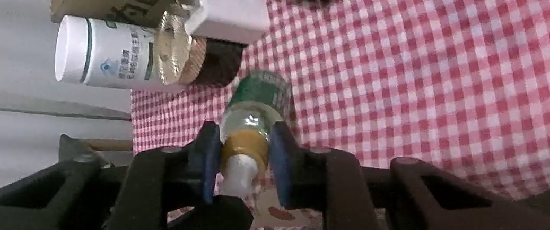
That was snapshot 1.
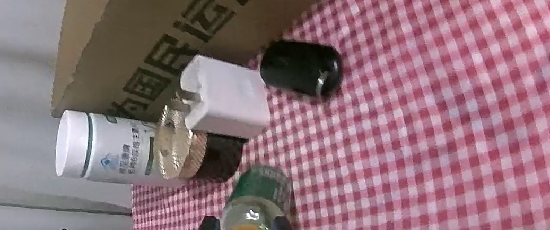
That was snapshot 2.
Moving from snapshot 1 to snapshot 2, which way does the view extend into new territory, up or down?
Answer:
up
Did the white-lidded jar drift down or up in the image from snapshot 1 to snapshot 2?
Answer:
down
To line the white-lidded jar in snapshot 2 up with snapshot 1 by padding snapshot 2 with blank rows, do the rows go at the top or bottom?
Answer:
bottom
